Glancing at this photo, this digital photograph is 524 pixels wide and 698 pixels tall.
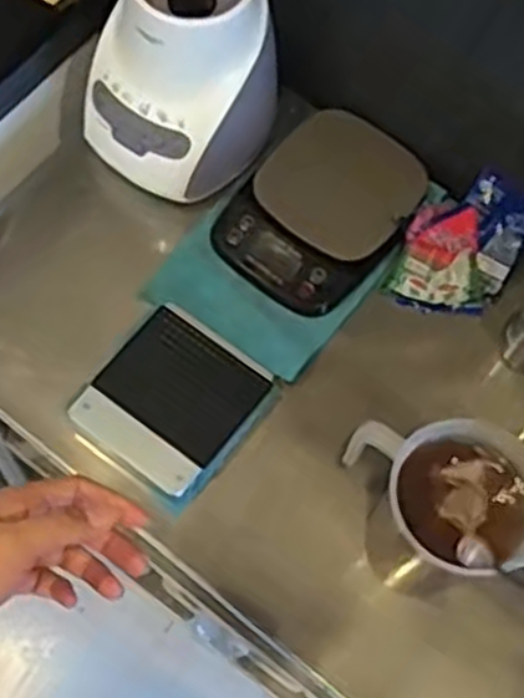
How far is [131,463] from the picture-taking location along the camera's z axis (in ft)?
2.541

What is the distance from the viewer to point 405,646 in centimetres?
78.8

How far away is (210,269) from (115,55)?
0.213 metres

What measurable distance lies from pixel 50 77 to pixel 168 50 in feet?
0.720

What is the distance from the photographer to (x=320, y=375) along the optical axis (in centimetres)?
84.2

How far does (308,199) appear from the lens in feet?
2.900

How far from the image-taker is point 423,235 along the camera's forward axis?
0.849 m

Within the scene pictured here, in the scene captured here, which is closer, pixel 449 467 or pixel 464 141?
pixel 449 467

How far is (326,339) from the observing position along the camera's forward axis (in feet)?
2.837

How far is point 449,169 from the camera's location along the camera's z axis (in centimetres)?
91.2

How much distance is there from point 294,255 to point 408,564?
0.305 m

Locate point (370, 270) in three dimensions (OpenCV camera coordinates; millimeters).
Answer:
(102, -74, 885)

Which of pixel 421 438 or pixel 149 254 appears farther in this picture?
pixel 149 254

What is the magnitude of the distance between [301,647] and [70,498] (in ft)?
1.168

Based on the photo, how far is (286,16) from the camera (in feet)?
3.001

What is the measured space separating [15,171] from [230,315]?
0.335 metres

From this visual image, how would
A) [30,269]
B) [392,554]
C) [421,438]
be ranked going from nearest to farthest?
1. [421,438]
2. [392,554]
3. [30,269]

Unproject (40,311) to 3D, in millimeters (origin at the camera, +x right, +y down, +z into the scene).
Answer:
(-213, -36, 868)

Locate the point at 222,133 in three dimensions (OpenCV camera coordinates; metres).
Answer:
(-0.038, -0.197, 0.855)

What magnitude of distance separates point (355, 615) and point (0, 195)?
0.602 m

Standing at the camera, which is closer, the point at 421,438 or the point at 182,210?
the point at 421,438

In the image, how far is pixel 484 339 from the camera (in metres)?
0.879

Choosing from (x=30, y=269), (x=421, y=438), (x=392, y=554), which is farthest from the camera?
(x=30, y=269)
